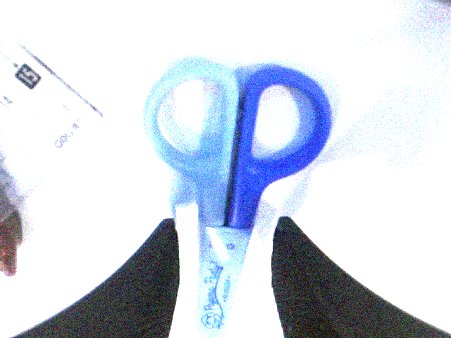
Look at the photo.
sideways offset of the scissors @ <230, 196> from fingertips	0.2 centimeters right
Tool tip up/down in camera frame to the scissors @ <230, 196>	Up
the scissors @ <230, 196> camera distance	11.2 centimeters
